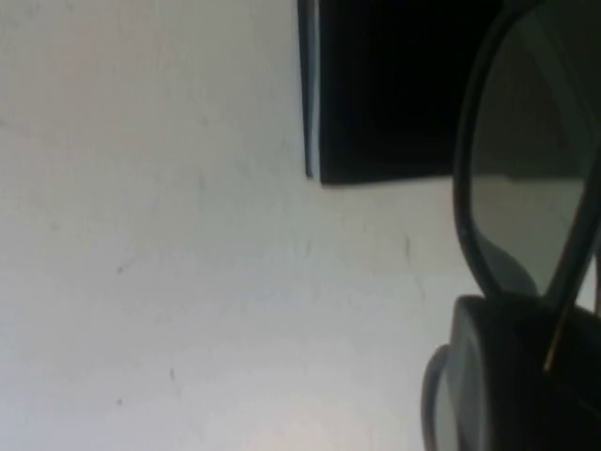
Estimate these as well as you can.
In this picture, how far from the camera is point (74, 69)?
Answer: 20.9 cm.
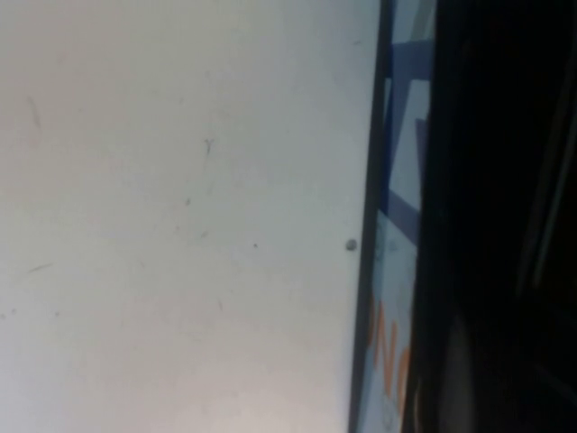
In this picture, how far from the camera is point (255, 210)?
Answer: 14.4 cm.
